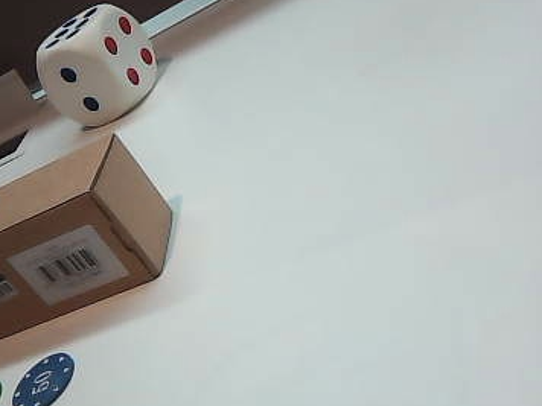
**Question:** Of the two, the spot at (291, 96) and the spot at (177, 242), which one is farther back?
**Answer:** the spot at (291, 96)

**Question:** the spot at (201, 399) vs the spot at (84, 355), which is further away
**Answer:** the spot at (84, 355)

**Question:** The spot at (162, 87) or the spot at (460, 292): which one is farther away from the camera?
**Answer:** the spot at (162, 87)

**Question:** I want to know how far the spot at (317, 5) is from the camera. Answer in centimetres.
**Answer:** 59.9 cm

